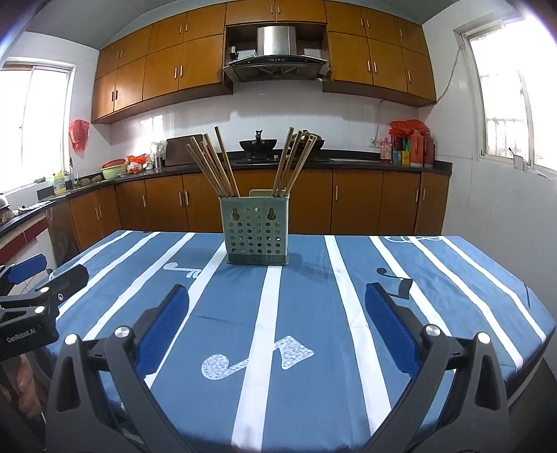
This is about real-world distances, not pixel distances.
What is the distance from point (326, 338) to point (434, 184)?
1.871m

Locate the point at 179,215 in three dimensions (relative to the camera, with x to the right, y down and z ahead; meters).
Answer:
(-0.798, -0.099, 1.607)

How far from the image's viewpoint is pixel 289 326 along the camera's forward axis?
27.3 centimetres

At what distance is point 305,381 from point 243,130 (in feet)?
6.819

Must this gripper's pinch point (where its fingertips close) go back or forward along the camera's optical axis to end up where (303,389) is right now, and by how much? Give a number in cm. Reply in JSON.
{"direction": "forward", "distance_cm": 5.0}

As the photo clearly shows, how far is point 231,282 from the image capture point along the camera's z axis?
377 mm

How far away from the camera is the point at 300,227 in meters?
1.639

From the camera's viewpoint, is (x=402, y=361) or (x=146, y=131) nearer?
(x=402, y=361)

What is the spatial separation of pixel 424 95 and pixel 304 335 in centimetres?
226.7

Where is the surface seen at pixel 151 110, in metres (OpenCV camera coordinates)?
(-1.401, -1.294, 1.811)

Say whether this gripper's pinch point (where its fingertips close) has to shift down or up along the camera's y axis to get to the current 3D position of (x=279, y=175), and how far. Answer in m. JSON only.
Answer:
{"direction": "up", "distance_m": 0.124}

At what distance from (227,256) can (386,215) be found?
1538 millimetres

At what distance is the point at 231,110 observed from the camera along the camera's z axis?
1844 millimetres

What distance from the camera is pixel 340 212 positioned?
1594 mm

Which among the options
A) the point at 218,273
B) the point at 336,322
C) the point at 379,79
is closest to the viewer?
the point at 336,322

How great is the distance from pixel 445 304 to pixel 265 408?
32.8cm

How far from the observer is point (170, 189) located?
1532 mm

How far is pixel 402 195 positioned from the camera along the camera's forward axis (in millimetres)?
1533

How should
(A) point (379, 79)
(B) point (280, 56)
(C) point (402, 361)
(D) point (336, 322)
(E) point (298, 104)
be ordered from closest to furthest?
(C) point (402, 361), (D) point (336, 322), (B) point (280, 56), (A) point (379, 79), (E) point (298, 104)

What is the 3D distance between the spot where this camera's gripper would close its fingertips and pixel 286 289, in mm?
240

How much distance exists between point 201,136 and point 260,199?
74.18 inches

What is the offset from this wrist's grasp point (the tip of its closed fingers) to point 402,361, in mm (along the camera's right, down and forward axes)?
(49, 17, -66)

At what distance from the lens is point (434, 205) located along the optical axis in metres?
1.544

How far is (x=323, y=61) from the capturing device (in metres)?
1.290

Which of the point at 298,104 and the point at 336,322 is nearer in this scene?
the point at 336,322

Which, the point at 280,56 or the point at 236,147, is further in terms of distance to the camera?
the point at 236,147

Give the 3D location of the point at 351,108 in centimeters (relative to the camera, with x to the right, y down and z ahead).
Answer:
(73.5, -118.7, 181.6)
